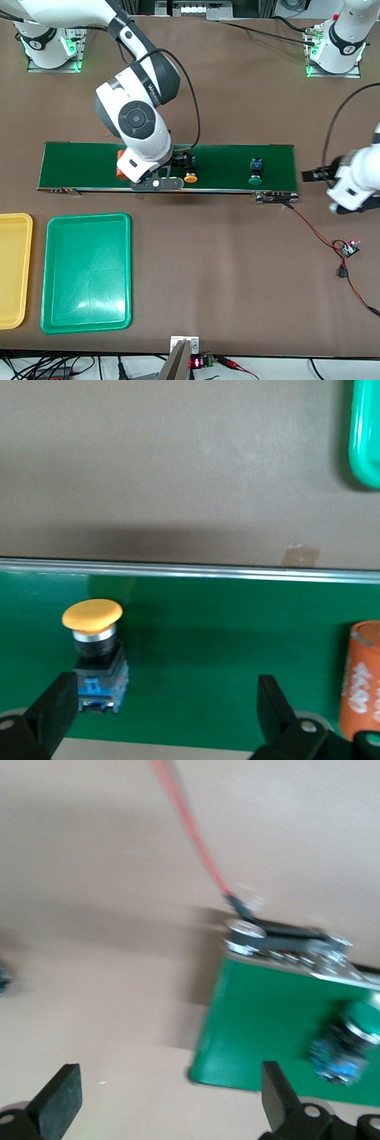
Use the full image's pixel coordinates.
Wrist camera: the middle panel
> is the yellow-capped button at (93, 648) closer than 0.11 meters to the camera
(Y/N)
N
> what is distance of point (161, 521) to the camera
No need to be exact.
0.28 meters
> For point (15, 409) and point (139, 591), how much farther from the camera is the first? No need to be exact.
0.04 meters
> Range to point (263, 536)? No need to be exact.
0.27 meters
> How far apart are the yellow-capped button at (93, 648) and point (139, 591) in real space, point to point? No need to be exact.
0.05 meters
